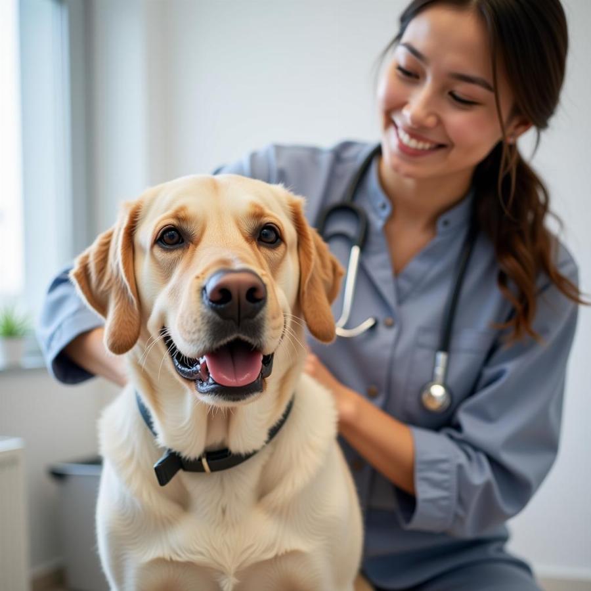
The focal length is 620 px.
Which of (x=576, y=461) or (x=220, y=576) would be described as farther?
(x=576, y=461)

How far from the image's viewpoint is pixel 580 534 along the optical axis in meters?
2.48

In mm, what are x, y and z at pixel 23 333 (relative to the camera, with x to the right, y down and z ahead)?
(-1162, 164, 2654)

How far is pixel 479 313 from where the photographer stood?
1606 millimetres

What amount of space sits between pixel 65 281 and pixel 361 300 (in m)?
0.76

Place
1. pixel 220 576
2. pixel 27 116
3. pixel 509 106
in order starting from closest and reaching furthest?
1. pixel 220 576
2. pixel 509 106
3. pixel 27 116

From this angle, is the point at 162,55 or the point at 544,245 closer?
the point at 544,245

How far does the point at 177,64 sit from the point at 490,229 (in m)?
2.09

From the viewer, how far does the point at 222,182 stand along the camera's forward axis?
1.12 meters

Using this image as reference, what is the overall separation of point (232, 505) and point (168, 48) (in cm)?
263

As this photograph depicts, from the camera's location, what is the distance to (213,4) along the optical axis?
300cm

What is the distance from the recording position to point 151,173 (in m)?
3.04

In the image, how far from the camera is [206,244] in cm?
105

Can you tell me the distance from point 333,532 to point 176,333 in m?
0.47

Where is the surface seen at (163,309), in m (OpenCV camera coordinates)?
(-0.22, 0.02, 1.05)

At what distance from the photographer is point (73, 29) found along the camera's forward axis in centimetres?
302

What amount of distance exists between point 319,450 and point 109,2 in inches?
107

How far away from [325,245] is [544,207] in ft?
2.17

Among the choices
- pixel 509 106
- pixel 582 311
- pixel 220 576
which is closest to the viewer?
pixel 220 576

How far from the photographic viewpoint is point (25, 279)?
9.78 ft

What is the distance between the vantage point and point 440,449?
1464 mm

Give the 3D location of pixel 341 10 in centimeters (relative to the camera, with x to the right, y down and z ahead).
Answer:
(20, -126, 274)

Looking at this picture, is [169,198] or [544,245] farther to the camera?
[544,245]
